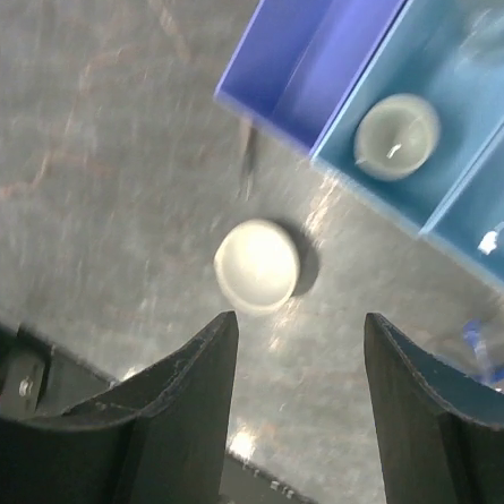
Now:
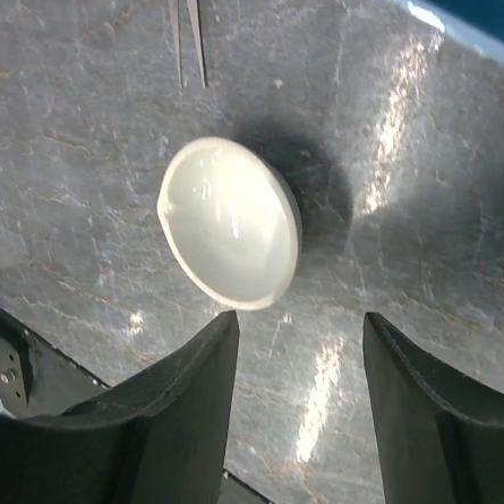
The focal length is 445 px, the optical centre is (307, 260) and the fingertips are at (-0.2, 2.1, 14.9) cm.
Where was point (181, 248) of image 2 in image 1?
[228, 278]
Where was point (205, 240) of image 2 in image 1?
[244, 275]
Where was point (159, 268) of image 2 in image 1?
[194, 294]
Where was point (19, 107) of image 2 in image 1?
[112, 189]
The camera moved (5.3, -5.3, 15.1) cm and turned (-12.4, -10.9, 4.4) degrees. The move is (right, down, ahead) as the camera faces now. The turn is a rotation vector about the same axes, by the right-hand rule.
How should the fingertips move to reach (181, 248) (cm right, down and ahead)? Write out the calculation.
Same point in image 1: (228, 278)
Lens distortion: small
Corrected for the turn = (228, 278) rotated by (12.4, 10.9, -4.4) degrees = (311, 184)
Parallax in x = 311 - 181 = 130 px
Pixels from centre = 311 - 307 = 4 px
Depth = (focal length × move right - pixels from centre × move ahead) / parallax = (445 × 5.3 - 4 × 15.1) / 130 = (2358.5 - 60.4) / 130 = 2298.1 / 130 = 17.7 cm
Right of the camera = (x - centre x) × depth / focal length = (181 - 307) × 17.7 / 445 = -5.0 cm
Down from the camera = (y - centre y) × depth / focal length = (248 - 260) × 17.7 / 445 = -0.5 cm
From the fingertips = (right, down, depth) - fingertips = (-5.0, -0.5, 17.7) - (-0.2, 2.1, 14.9) = (-4.8, -2.6, 2.8) cm
Between the fingers? no
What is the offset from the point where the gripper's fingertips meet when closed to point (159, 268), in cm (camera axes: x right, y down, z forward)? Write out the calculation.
Same point in image 1: (194, 294)
Lens distortion: small
Corrected for the turn = (194, 294) rotated by (12.4, 10.9, -4.4) degrees = (280, 203)
Parallax in x = 280 - 159 = 121 px
Pixels from centre = 280 - 307 = -27 px
Depth = (focal length × move right - pixels from centre × move ahead) / parallax = (445 × 5.3 - (-27) × 15.1) / 121 = (2358.5 - (-407.7)) / 121 = 2766.2 / 121 = 22.9 cm
Right of the camera = (x - centre x) × depth / focal length = (159 - 307) × 22.9 / 445 = -7.6 cm
Down from the camera = (y - centre y) × depth / focal length = (268 - 260) × 22.9 / 445 = 0.4 cm
From the fingertips = (right, down, depth) - fingertips = (-7.6, 0.4, 22.9) - (-0.2, 2.1, 14.9) = (-7.4, -1.7, 8.0) cm
Between the fingers? no
